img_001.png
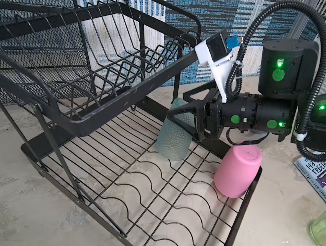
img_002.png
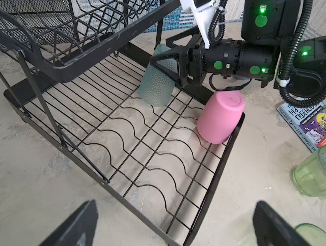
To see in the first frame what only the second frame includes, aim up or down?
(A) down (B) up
(A) down
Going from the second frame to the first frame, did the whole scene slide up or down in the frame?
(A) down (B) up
(A) down
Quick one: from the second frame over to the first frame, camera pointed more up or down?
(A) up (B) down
(A) up
